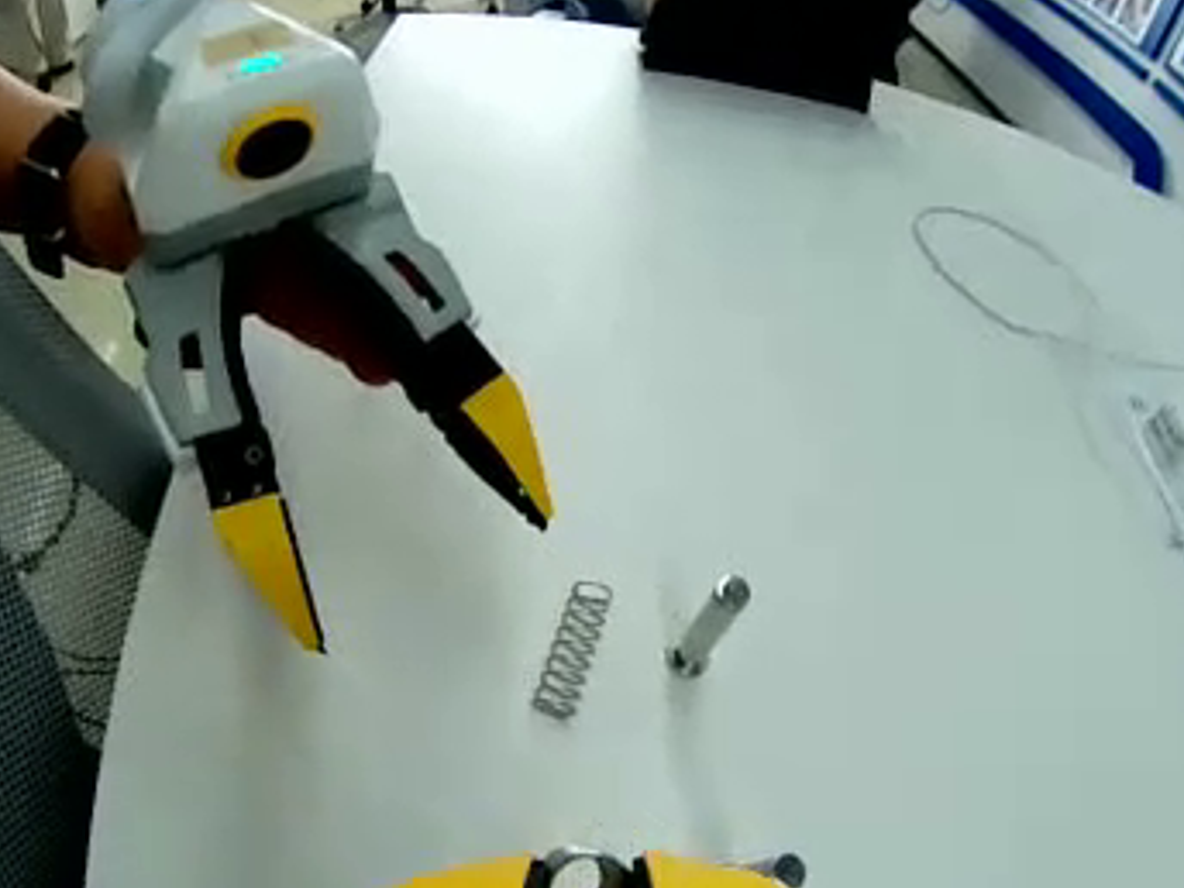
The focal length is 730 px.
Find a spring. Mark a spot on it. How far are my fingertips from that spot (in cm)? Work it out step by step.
Where the fingertips would meet: at (612, 847), depth ≈ 12.5 cm
Spring: at (559, 690), depth ≈ 25.6 cm
Ahead = object depth - fingertip depth = 25.6 - 12.5 = 13.1 cm
Right of the fingertips ≈ -1.5 cm
Down from the fingertips ≈ 0.1 cm
Straight-line distance = √(ahead² + right² + down²) = √(13.1² + (-1.5)² + 0.1²) = 13.2 cm
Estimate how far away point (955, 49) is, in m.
2.87
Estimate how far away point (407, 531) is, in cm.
28.5
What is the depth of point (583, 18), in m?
1.05
